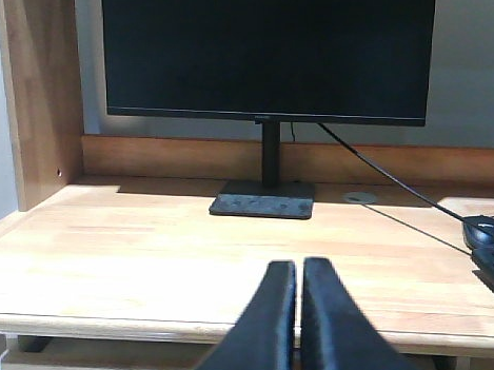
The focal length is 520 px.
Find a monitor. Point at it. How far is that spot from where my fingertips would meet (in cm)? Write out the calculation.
Where the fingertips would meet: at (300, 297), depth ≈ 12.0 cm
Monitor: at (268, 24), depth ≈ 87.0 cm
Ahead = object depth − fingertip depth = 87.0 − 12.0 = 75.0 cm
Right of the fingertips ≈ -5.3 cm
Down from the fingertips ≈ -26.8 cm
Total distance = √(ahead² + right² + down²) = √(75.0² + (-5.3)² + (-26.8)²) = 79.8 cm
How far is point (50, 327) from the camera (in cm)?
56.8
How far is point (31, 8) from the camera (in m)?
0.84
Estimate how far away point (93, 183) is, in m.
1.00
